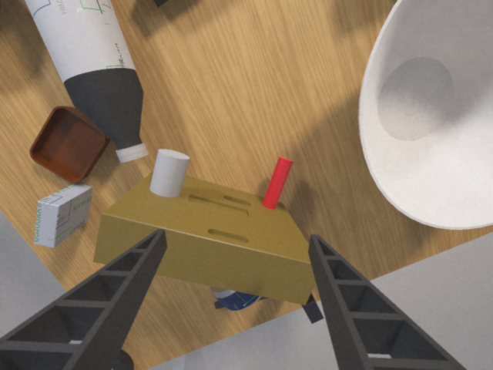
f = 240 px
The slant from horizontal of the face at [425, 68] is 0 degrees.
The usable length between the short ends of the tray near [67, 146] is 71 mm.
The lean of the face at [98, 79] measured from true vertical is 74 degrees.
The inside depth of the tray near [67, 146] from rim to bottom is 12 mm.
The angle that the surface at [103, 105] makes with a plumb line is 63 degrees.
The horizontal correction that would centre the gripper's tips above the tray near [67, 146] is 187 mm.
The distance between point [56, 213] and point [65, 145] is 89 mm.
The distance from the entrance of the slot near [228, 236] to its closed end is 4 mm.
